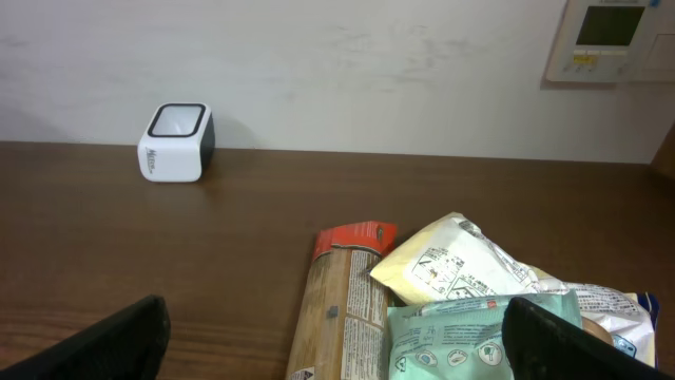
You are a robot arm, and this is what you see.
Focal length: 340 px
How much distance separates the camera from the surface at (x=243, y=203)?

About 47.6 cm.

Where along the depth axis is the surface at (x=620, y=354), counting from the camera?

About 6.3 cm.

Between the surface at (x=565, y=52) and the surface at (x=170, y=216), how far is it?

About 62.2 cm.

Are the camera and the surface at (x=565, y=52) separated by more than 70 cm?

No.

